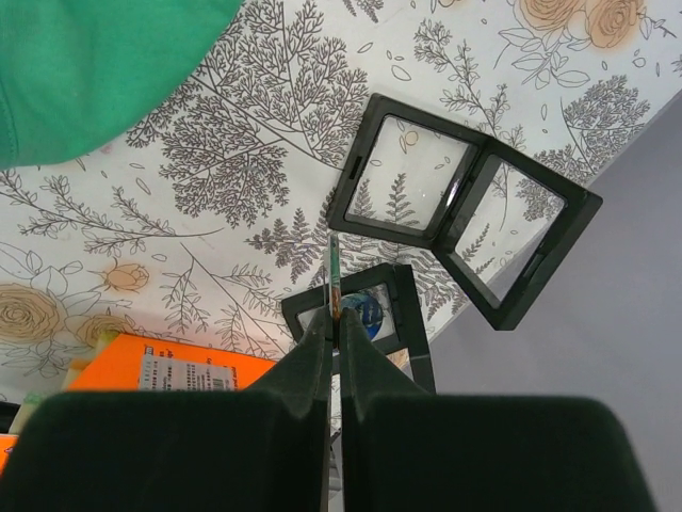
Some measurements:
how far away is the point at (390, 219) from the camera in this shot The point at (390, 219) sits about 23.6 cm away.
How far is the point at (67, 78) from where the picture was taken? Roughly 14.5 cm from the viewpoint.
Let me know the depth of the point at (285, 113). Estimated at 18.9 cm.
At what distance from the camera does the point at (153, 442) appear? The point at (153, 442) sits about 3.2 cm away.
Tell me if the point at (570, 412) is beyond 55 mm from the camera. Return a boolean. False
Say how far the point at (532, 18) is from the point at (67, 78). Just about 19.8 cm.
